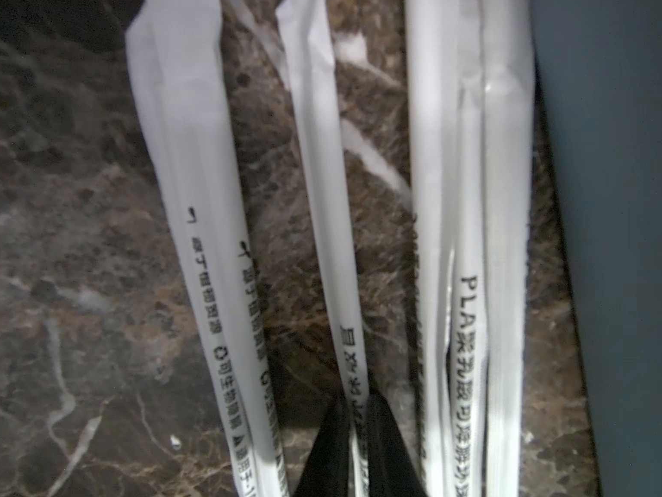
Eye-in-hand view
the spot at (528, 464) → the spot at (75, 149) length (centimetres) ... 16.6
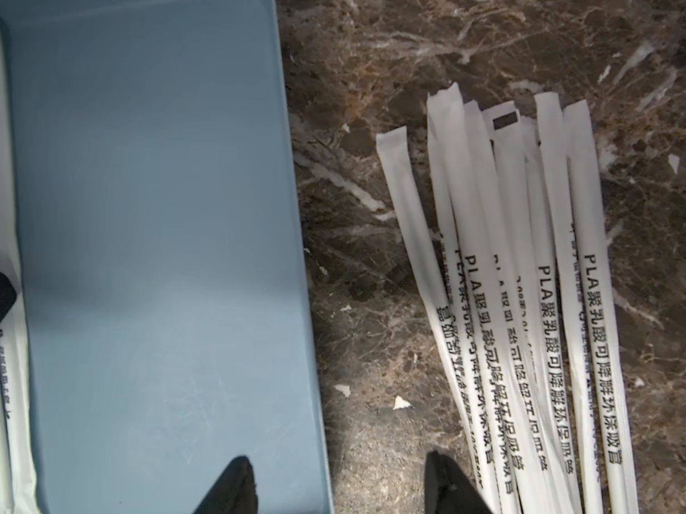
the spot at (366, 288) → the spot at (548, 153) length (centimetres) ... 9.9
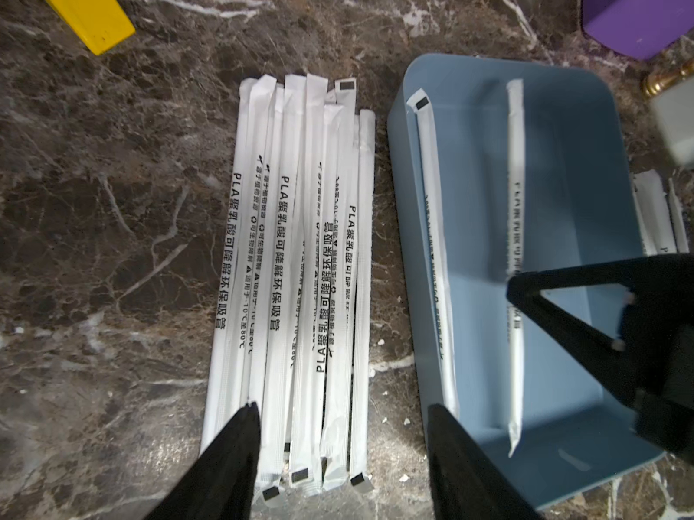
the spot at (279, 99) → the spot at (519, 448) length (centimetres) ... 28.3
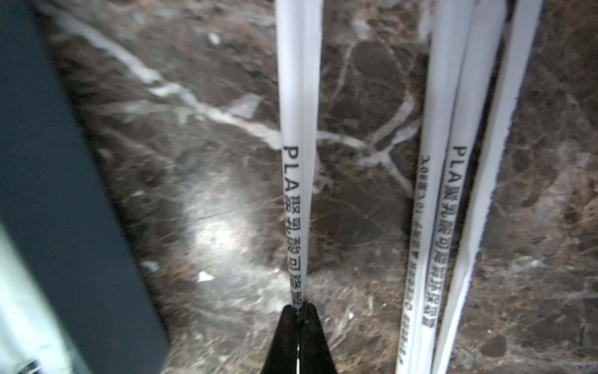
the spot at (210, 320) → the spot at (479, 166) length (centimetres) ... 15.3
